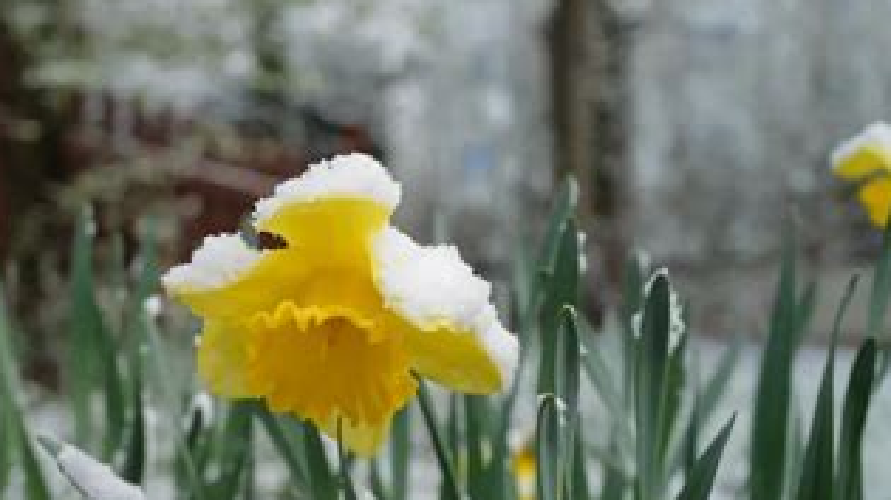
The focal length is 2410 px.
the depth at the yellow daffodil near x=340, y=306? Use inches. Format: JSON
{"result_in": 20.6}
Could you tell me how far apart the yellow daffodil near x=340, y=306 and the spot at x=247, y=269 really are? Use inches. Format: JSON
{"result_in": 0.9}
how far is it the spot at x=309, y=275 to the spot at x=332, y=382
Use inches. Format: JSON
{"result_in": 0.9}
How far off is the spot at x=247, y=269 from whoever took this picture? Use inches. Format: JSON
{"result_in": 20.7}
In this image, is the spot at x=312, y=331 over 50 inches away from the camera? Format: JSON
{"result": false}
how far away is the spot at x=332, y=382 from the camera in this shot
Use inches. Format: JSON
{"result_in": 20.8}
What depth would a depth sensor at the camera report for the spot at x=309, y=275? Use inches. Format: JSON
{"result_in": 20.8}
